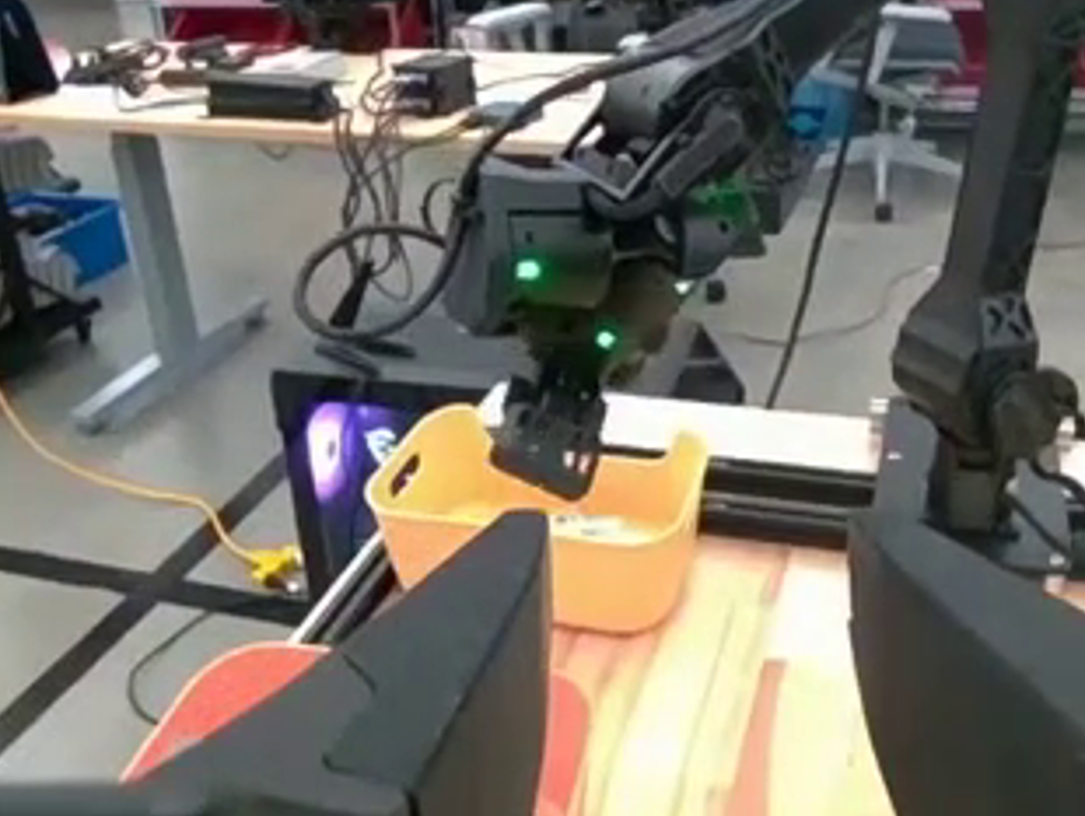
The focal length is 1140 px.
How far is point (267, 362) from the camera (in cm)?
302.0
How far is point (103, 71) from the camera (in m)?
2.456
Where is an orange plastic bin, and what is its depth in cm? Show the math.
Pixel: (621, 565)
Endpoints: (364, 497), (694, 539)
Apparent size = √((694 − 364)² + (539 − 497)²) = 333 px
Actual size ≈ 21.1 cm
Depth = focal length × actual size ÷ apparent size = 1140 × 21.1 ÷ 333 = 72.2 cm
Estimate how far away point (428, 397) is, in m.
1.389
